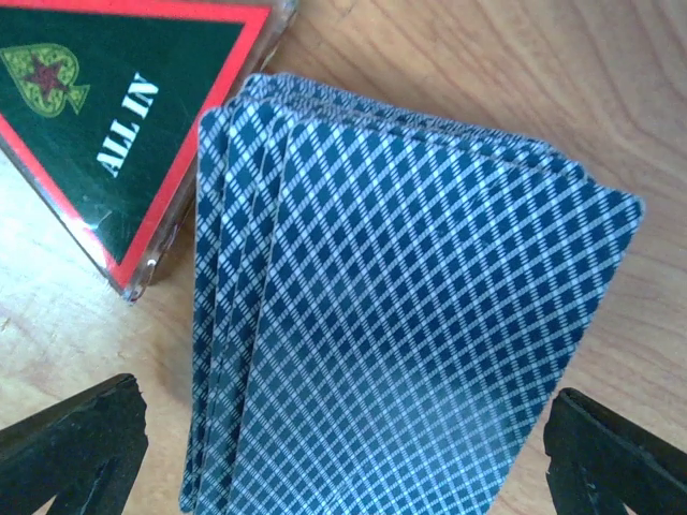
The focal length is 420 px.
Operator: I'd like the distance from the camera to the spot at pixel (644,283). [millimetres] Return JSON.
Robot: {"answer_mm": 111}
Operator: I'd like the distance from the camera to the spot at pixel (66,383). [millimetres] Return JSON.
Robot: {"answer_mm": 102}
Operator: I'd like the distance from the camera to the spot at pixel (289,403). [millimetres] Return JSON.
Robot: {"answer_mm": 75}
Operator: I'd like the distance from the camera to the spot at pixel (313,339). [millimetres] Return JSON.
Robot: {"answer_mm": 72}
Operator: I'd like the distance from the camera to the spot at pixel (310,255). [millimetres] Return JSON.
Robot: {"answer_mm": 66}
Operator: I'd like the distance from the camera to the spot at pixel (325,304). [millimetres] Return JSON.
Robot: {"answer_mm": 70}
